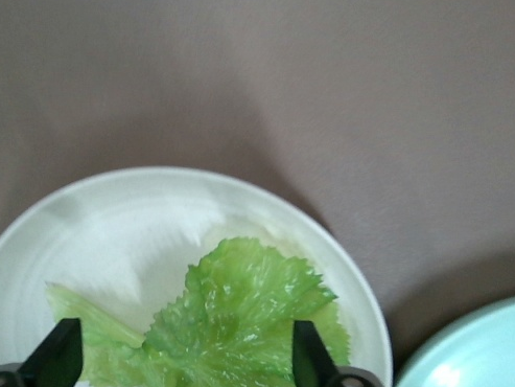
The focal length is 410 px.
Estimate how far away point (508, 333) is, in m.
0.21
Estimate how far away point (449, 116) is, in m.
0.20
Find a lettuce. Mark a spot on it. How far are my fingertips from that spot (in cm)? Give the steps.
Where the fingertips would meet: pixel (186, 347), depth ≈ 16.4 cm
Lettuce: pixel (210, 364), depth ≈ 21.9 cm
Forward = object depth − fingertip depth = 21.9 − 16.4 = 5.5 cm
Right of the fingertips ≈ 0.9 cm
Down from the fingertips ≈ 3.0 cm
Total distance = √(forward² + right² + down²) = √(5.5² + 0.9² + 3.0²) = 6.3 cm
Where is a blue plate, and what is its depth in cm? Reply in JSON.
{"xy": [486, 357], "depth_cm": 21.7}
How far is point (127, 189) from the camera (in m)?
0.20
